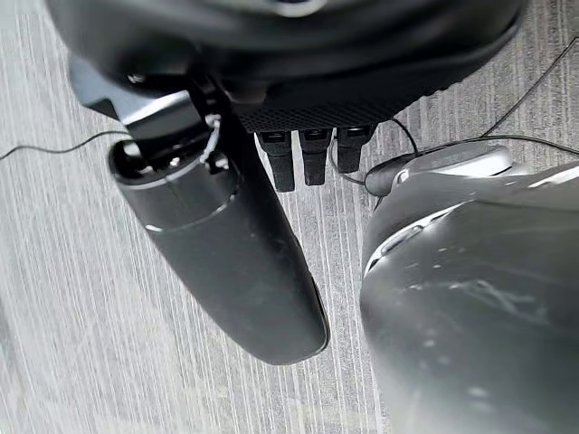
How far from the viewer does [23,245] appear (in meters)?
0.967

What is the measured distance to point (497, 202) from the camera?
81mm

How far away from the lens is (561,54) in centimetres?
48.4

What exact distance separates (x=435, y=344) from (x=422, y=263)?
0.023 metres

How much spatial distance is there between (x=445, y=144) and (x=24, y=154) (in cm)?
120.4

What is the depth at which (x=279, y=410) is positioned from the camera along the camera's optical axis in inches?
29.29

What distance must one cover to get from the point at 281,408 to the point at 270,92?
0.860 metres

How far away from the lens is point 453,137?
0.542 metres

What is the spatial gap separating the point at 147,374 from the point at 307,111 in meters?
0.954

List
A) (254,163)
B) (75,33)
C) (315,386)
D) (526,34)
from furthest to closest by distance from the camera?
(315,386) > (526,34) > (254,163) > (75,33)

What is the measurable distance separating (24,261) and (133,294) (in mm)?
566

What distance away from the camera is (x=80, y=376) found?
943 mm

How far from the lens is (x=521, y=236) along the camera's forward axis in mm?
71

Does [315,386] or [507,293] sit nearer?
[507,293]

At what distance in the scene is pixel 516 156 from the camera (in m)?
0.520

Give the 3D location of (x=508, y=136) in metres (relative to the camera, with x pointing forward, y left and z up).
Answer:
(0.520, -0.420, 0.170)

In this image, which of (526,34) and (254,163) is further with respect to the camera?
(526,34)

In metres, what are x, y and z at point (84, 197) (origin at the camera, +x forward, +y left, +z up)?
(0.779, 0.581, 0.079)

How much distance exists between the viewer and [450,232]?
0.080 m

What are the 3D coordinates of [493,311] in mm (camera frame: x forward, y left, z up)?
(58, -44, -18)

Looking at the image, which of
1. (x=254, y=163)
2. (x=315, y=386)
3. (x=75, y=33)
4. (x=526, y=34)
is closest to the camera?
(x=75, y=33)

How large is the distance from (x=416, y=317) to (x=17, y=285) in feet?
4.682

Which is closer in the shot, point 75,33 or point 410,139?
point 75,33
